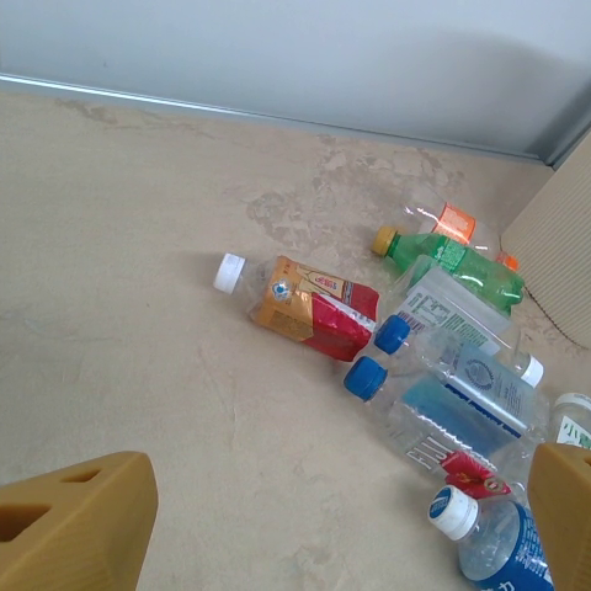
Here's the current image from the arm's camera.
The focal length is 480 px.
In this photo, the way the yellow cap seen at x=385, y=233 must go, left or right, to reach the blue label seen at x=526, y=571 is right.
Given the green bottle and the white cap seen at x=452, y=510, the object more distant from the gripper's fingertips is the green bottle.
the on-screen vertical direction for getting the yellow cap seen at x=385, y=233 to the white cap seen at x=452, y=510 is down
the depth move for the white cap seen at x=452, y=510 to reach the yellow cap seen at x=385, y=233, relative to the camera, is farther
the green bottle is the destination; in depth from the camera, the blue label goes farther
The way the green bottle must go, vertically in the frame, to land at the blue label is down.
